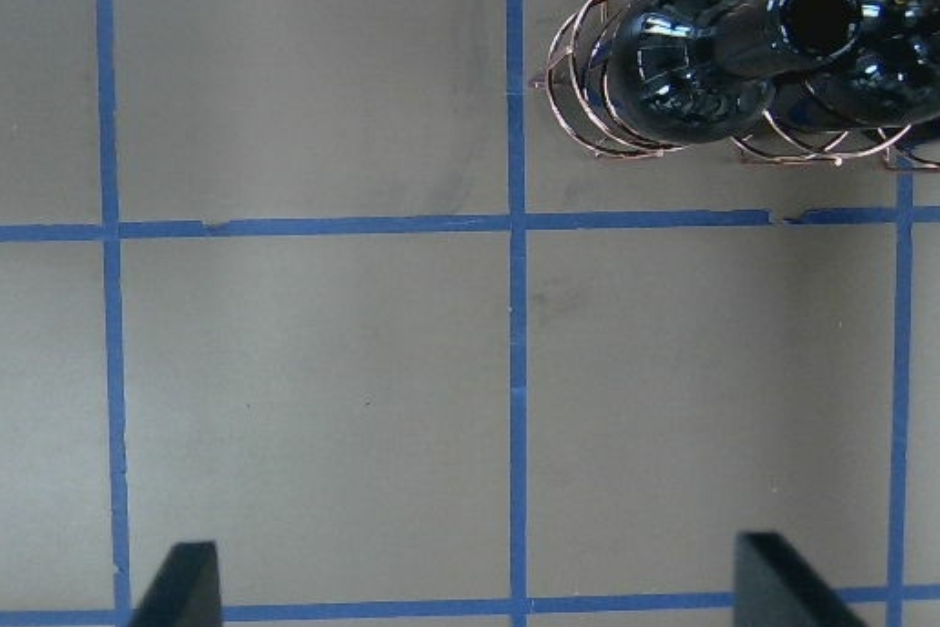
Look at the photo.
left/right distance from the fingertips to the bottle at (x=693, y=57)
10.0 centimeters right.

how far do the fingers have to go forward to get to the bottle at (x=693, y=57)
~18.3 centimeters.

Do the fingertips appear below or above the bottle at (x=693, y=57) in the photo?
Below.

